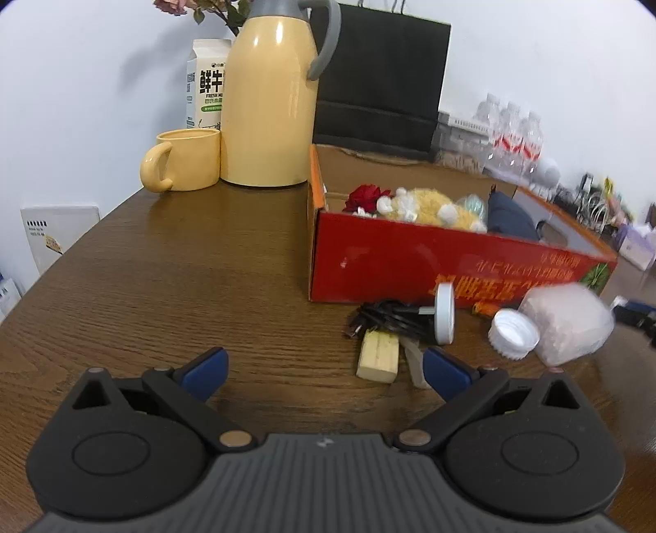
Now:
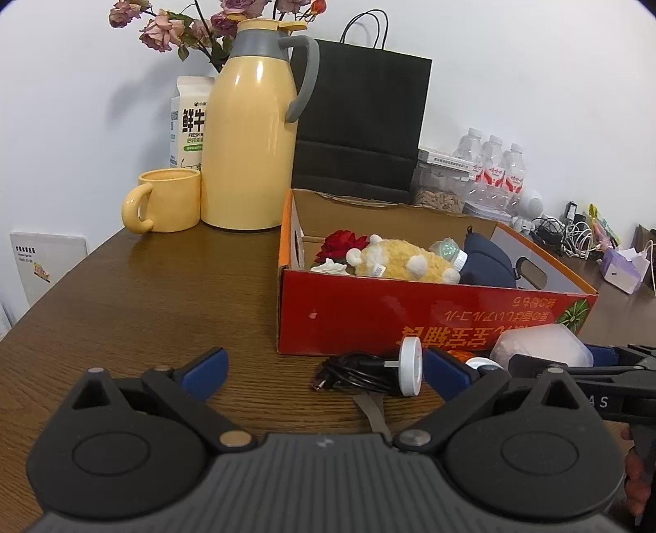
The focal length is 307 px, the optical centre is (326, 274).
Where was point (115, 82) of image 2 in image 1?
[127, 51]
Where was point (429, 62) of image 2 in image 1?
[448, 27]
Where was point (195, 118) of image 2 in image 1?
[213, 79]
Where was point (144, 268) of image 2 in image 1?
[165, 225]
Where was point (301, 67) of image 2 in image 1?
[322, 27]
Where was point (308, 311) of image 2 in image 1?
[341, 258]
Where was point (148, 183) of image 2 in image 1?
[167, 142]
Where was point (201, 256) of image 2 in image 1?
[223, 211]
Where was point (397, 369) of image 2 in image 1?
[432, 317]
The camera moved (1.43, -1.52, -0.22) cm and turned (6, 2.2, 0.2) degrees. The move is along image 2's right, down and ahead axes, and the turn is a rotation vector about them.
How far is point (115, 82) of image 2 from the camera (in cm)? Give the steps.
Same point in image 1: (127, 51)
Lens distortion: too large to triangulate
Estimated depth ≈ 48.9 cm
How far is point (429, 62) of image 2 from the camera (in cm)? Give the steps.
Same point in image 1: (448, 27)
Lens distortion: too large to triangulate
Estimated depth ≈ 42.3 cm
